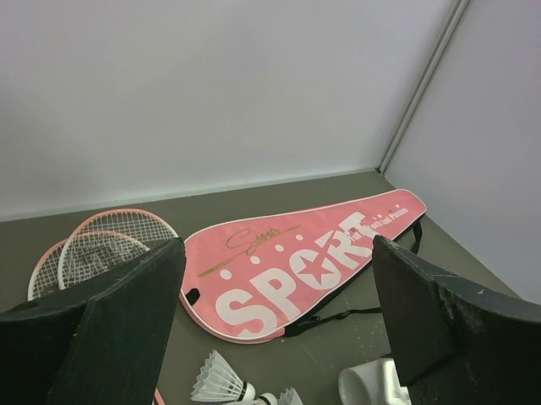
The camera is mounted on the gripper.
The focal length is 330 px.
**What distance lies between the shuttlecock at (x=218, y=384) and the tips of the gripper, in centimetres?**
34.6 centimetres

